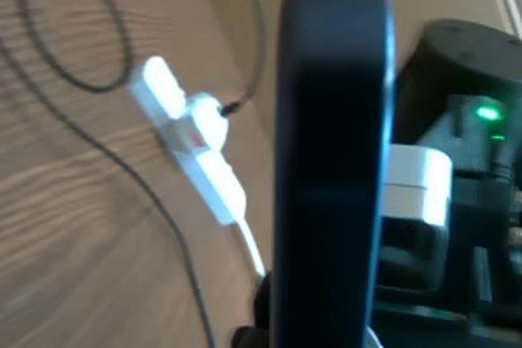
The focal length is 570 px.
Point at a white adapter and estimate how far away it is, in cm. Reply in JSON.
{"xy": [189, 121], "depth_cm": 57.9}
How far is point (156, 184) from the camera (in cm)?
55.7
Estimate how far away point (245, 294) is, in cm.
66.5
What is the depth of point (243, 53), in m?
0.991
